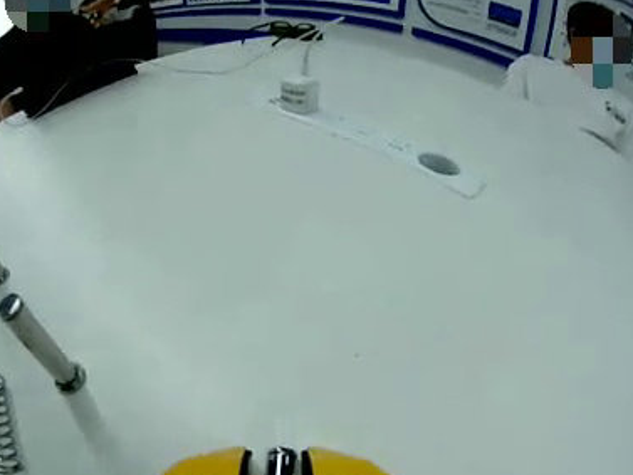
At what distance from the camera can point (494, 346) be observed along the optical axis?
165mm

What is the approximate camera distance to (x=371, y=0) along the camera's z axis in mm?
1843

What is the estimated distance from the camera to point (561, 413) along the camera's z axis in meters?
0.13

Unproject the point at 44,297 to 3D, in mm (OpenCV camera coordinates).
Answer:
(-160, 31, 162)

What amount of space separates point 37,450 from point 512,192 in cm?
39.0

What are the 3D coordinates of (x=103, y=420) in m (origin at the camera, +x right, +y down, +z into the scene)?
(-0.090, 0.076, 0.116)

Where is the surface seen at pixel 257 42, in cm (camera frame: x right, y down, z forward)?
(-13.4, -50.2, 79.9)

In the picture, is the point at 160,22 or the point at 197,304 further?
the point at 160,22

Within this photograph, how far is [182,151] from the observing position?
11.84 inches

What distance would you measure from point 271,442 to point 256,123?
1.020 ft

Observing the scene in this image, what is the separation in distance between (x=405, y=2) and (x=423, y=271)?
2134 mm

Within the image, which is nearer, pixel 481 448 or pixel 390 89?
pixel 481 448

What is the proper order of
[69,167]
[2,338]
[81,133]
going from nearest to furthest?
[2,338] < [69,167] < [81,133]

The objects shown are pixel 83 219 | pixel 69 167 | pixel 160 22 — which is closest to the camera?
pixel 83 219

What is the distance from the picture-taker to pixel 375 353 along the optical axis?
0.518 feet

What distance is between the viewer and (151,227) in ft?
0.71

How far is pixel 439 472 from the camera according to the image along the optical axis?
0.375 ft

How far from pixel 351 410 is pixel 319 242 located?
106 mm

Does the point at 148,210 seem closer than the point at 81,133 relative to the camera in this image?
Yes

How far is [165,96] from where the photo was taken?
43.8cm

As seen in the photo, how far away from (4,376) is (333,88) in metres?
0.49

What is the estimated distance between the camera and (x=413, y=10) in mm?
1716
